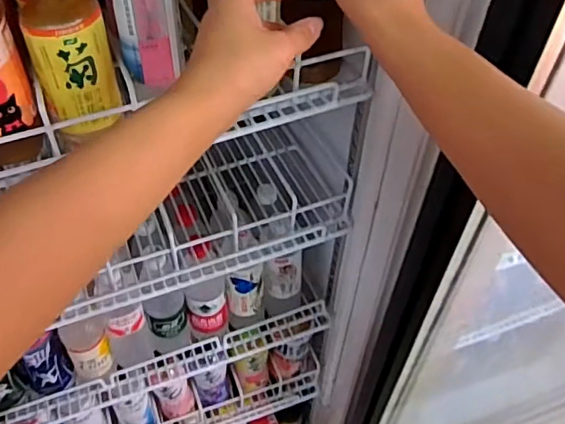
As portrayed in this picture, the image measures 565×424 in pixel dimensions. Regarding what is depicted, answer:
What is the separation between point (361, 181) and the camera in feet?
2.26

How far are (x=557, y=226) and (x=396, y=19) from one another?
0.15m

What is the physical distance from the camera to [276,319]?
0.92 meters

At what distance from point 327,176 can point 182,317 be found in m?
0.31

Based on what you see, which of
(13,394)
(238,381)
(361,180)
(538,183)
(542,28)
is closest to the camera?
(538,183)

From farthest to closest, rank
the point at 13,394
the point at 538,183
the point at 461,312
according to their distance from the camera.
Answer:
the point at 461,312
the point at 13,394
the point at 538,183

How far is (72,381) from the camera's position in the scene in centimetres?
81.5

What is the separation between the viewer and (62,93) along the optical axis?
0.43 metres

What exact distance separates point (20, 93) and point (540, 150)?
385 millimetres

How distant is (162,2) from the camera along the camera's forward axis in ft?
1.36

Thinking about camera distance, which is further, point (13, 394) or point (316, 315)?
point (316, 315)

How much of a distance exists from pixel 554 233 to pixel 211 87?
0.20 m

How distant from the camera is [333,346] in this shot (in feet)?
3.28

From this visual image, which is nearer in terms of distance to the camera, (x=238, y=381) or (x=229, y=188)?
(x=229, y=188)

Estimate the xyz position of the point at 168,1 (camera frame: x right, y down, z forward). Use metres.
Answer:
(-0.096, -0.177, 0.420)

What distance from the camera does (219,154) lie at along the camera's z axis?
2.635 feet

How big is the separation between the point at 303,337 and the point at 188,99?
2.491 feet

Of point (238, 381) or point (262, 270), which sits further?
point (238, 381)

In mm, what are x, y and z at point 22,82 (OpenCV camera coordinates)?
(-225, -112, 420)

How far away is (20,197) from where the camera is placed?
0.24m

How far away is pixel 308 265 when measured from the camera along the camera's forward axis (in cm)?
98.4

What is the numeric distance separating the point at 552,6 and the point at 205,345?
69.3 centimetres

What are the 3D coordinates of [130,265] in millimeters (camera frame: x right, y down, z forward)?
(-196, 68, 668)
